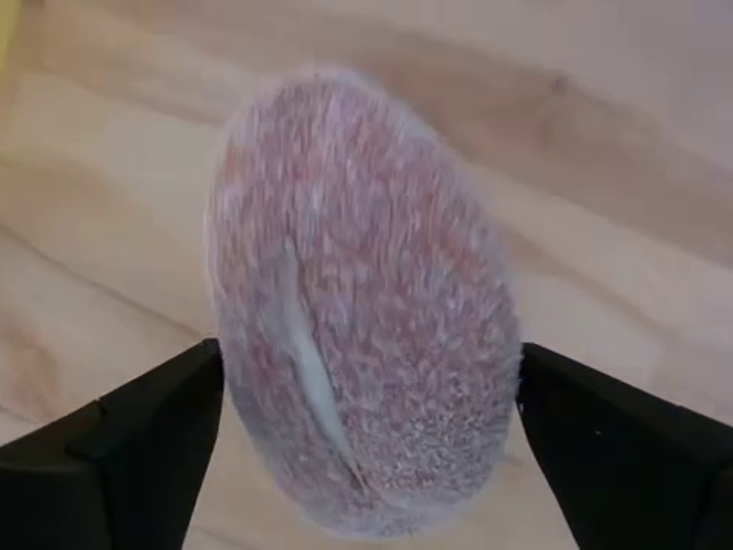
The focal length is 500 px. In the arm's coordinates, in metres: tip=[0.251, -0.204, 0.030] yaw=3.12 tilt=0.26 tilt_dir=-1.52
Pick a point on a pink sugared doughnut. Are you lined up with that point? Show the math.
Pink sugared doughnut: pixel (362, 298)
Where the gripper would land: (371, 361)
Error right in the picture: about -0.002 m
Error up in the picture: about 0.015 m
Picture right, in the arm's axes = (cos(yaw), sin(yaw)) = (cos(3.12), sin(3.12)) = (-1.000, 0.022)
Picture up, in the arm's axes = (-sin(yaw), cos(yaw)) = (-0.022, -1.000)
Move = error right * picture right + error up * picture up = -0.002 * (-1.000, 0.022) + 0.015 * (-0.022, -1.000) = (0.002, -0.015) m
Target = tip + move = (0.251, -0.204) + (0.002, -0.015) = (0.253, -0.219) m
Distance to move = sqrt(0.002^2 + (-0.015)^2) = 0.015 m
Lined up (within 0.02 m)? 0.015 < 0.02, so yes
